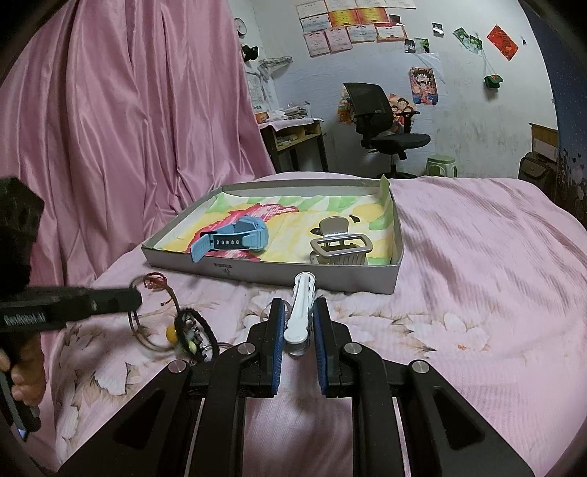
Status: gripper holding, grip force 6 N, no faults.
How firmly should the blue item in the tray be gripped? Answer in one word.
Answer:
Gently
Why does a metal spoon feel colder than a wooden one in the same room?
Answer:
Metal conducts heat away from your hand faster than wood does.
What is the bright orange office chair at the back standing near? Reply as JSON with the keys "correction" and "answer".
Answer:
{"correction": "The office chair is black, not orange.", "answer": "It is near a desk."}
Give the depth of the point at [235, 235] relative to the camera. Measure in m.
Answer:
roughly 0.253 m
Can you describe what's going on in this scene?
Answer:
A gripper is holding a small white item above a bed with a pale pink floral sheet, just in front of a shallow tray with a colourful base. Some dark loops lie to the left, where a hand holds another black gripper. Behind the bed are a pink curtain, a chair, a desk and a wall with papers and pictures on it.
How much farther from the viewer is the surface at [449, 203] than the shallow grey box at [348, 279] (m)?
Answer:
roughly 0.128 m
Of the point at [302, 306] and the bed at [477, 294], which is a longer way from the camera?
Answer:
the bed
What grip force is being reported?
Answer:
6 newtons
